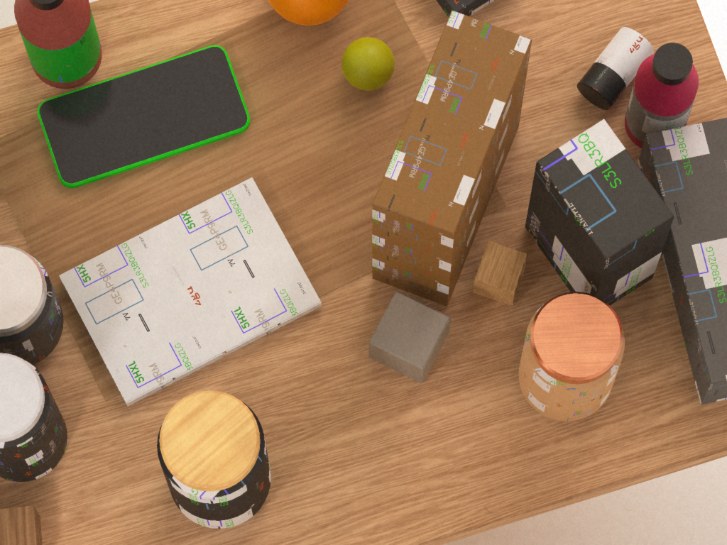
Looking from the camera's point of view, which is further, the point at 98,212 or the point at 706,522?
the point at 706,522

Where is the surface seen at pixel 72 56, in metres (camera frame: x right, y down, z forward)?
(-0.230, -0.171, 2.160)

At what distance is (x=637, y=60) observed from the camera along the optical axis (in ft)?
7.21

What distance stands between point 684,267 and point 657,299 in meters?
0.07

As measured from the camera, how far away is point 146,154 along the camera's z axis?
2.20 meters

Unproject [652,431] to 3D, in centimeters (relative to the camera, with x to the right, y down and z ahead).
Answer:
(22.7, 12.4, 214.2)

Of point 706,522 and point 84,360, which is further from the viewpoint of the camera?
point 706,522

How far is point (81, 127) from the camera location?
2204 mm

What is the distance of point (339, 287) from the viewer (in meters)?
2.17

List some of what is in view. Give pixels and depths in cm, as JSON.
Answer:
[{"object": "ball", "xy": [368, 64], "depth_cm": 218.3}, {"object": "box", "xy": [597, 216], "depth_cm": 201.6}]

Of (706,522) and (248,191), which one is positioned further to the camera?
(706,522)

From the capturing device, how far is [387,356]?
212.5 cm

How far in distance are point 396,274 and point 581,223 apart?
185mm

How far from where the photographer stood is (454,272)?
2107mm

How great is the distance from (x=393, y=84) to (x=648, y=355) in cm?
30.3

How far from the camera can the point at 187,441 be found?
199.2 cm

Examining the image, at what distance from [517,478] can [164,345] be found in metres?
0.30

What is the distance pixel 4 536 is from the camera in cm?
207.8
